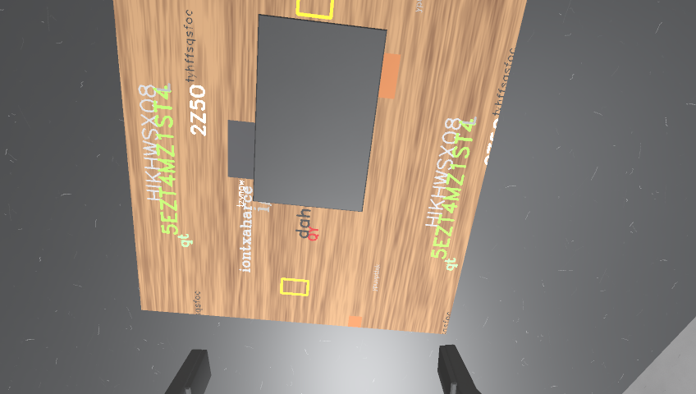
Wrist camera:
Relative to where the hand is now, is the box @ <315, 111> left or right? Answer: left
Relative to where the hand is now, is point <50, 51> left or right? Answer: left
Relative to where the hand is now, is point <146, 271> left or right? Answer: left
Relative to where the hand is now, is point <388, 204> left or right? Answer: right
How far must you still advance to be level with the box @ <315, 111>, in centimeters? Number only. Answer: 14
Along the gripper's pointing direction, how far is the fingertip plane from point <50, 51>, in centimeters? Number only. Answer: 22
